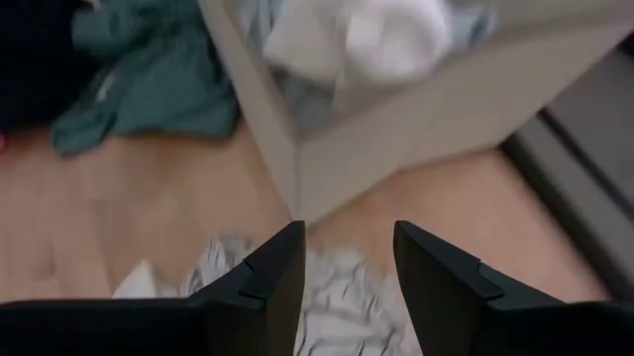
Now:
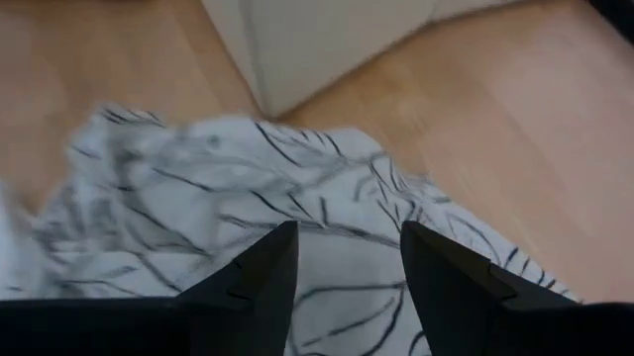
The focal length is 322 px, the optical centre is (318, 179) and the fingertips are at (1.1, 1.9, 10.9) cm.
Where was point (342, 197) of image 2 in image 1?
[337, 294]
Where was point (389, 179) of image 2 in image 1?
[362, 284]
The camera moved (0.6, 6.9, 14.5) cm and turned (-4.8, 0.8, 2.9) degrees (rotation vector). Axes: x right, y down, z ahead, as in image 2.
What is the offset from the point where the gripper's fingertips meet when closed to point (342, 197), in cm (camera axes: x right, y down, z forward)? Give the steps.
In image 1: (337, 294)
Lens distortion: small
With the camera's turn undone = (337, 294) rotated by (4.8, -0.8, -2.9) degrees = (337, 263)
Shift in y = 263 - 197 = 66 px
Pixels from centre = 263 - 179 = 84 px
Depth = (focal length · move down - pixels from centre · move ahead) / shift = (322 · 6.9 - 84 · 14.5) / 66 = (2221.8 - 1218) / 66 = 1003.8 / 66 = 15.2 cm
Right of the camera = (x - centre x) · depth / focal length = (342 - 318) · 15.2 / 322 = 1.1 cm
Down from the camera = (y - centre y) · depth / focal length = (197 - 179) · 15.2 / 322 = 0.8 cm
Offset = (right, down, depth) - fingertips = (1.1, 0.8, 15.2) - (1.1, 1.9, 10.9) = (0.0, -1.1, 4.3) cm
Would the fingertips close on that exact spot? no
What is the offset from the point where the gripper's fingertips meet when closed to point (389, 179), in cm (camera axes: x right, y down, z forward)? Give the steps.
In image 1: (362, 284)
Lens distortion: small
With the camera's turn undone = (362, 284) rotated by (4.8, -0.8, -2.9) degrees = (361, 253)
Shift in y = 253 - 179 = 74 px
Pixels from centre = 253 - 179 = 74 px
Depth = (focal length · move down - pixels from centre · move ahead) / shift = (322 · 6.9 - 74 · 14.5) / 74 = (2221.8 - 1073) / 74 = 1148.8 / 74 = 15.5 cm
Right of the camera = (x - centre x) · depth / focal length = (389 - 318) · 15.5 / 322 = 3.4 cm
Down from the camera = (y - centre y) · depth / focal length = (179 - 179) · 15.5 / 322 = 0.0 cm
Offset = (right, down, depth) - fingertips = (3.4, 0.0, 15.5) - (1.1, 1.9, 10.9) = (2.3, -1.9, 4.6) cm
Would the fingertips close on that exact spot? no
